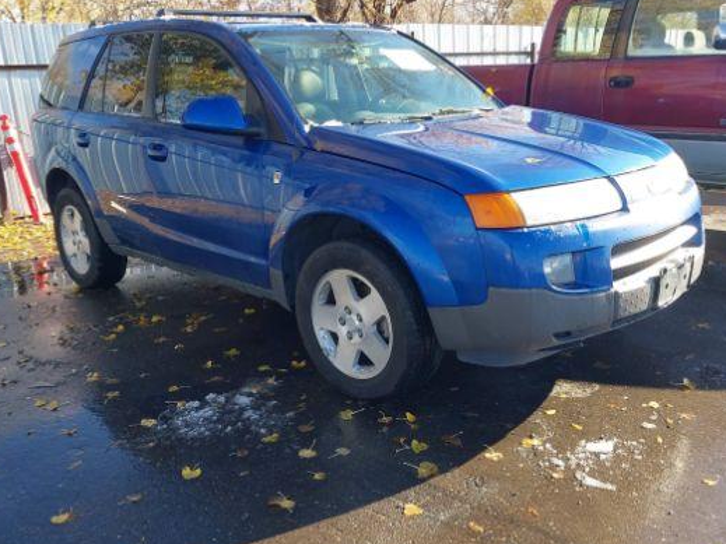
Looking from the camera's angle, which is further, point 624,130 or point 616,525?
point 624,130

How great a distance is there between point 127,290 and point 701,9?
17.1 ft

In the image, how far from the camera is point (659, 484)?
3162 millimetres

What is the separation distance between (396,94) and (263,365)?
1.78 m

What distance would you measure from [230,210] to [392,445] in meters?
1.70

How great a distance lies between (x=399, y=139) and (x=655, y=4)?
395 centimetres

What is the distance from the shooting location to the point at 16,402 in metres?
4.36

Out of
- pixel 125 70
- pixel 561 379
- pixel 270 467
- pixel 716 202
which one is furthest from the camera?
pixel 716 202

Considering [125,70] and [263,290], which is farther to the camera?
[125,70]

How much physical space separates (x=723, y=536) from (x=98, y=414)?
3.02 meters

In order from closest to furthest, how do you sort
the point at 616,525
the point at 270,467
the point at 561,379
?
the point at 616,525 → the point at 270,467 → the point at 561,379

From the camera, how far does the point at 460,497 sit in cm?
316

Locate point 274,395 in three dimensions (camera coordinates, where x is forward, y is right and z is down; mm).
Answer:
(4228, -473, 662)

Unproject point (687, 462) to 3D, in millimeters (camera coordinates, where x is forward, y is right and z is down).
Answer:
(3319, 1394, 817)

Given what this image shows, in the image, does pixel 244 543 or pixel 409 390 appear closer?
pixel 244 543

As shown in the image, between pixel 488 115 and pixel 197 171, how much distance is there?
1739mm

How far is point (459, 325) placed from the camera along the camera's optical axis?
3.47 m

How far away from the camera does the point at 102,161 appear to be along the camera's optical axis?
5.50 meters

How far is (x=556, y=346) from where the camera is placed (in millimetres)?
3444

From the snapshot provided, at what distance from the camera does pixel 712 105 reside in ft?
20.4

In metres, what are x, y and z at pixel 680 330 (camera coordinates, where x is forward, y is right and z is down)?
(4.83, 1.98, 0.37)

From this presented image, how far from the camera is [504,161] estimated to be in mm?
3591

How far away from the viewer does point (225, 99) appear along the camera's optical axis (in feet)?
13.7
